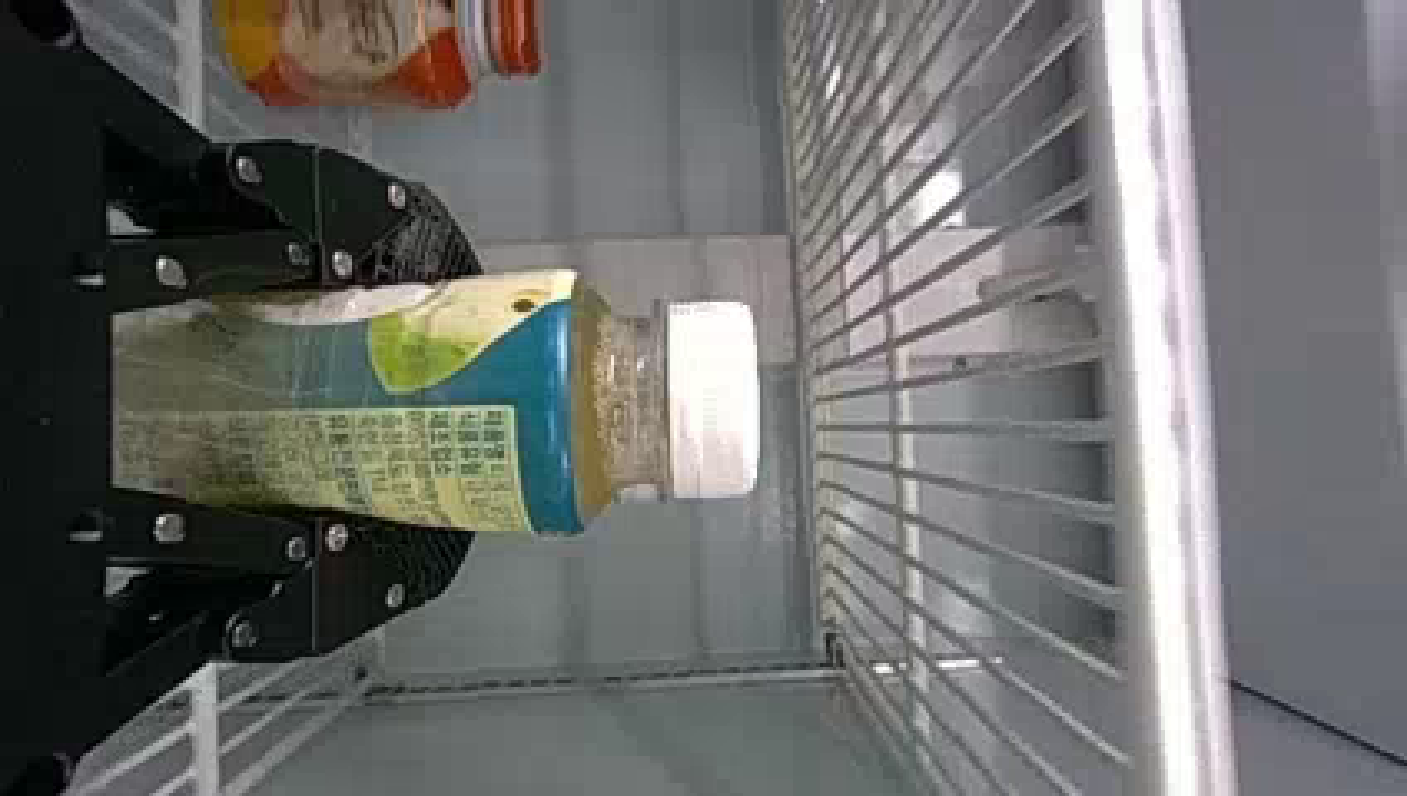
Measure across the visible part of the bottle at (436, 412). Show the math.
Physical size ≈ 4.5 cm
Edges: (436, 286), (436, 525)
Size in the image = 525 - 286 = 239 px
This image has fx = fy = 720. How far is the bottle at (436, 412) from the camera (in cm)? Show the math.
Depth = focal length * physical size / size in the image = 720 * 4.5 / 239 = 13.6 cm
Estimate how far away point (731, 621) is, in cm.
47.9
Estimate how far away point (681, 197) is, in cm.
48.0
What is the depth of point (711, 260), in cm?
46.6
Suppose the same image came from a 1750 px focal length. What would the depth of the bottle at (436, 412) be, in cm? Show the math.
Depth = focal length * physical size / size in the image = 1750 * 4.5 / 239 = 32.9 cm
